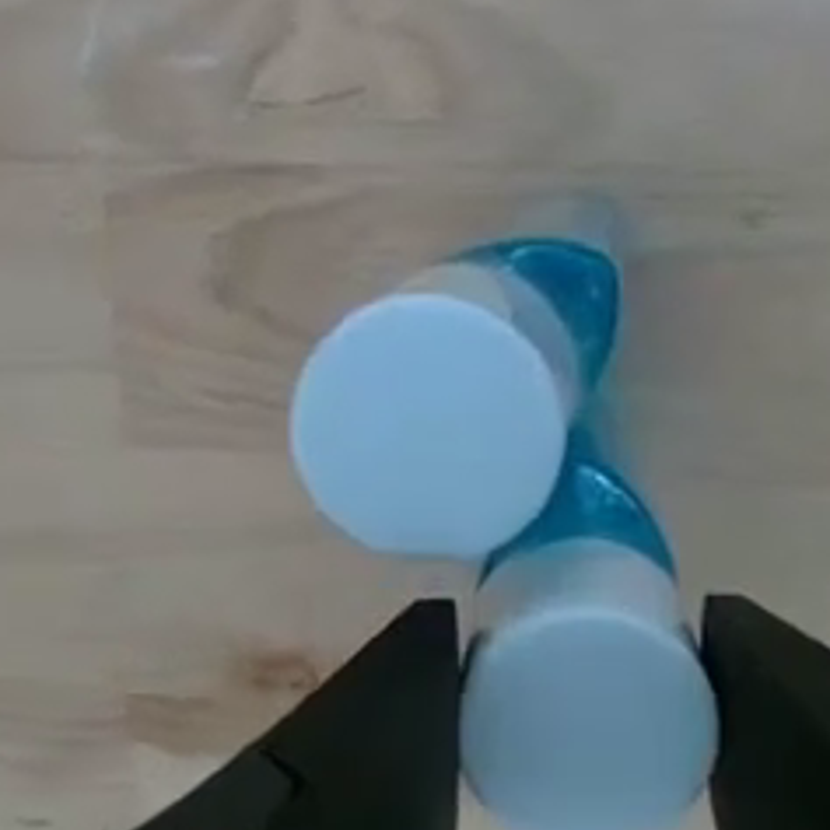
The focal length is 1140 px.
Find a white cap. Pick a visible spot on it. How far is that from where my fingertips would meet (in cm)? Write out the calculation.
Where the fingertips would meet: pixel (569, 636), depth ≈ 11.0 cm
White cap: pixel (436, 386), depth ≈ 9.2 cm
Ahead = object depth - fingertip depth = 9.2 - 11.0 = -1.8 cm
Right of the fingertips ≈ -1.2 cm
Down from the fingertips ≈ -2.3 cm
Distance = √(ahead² + right² + down²) = √((-1.8)² + (-1.2)² + (-2.3)²) = 3.2 cm
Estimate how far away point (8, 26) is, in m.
0.176
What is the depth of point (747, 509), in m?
0.178
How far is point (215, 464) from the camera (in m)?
0.190
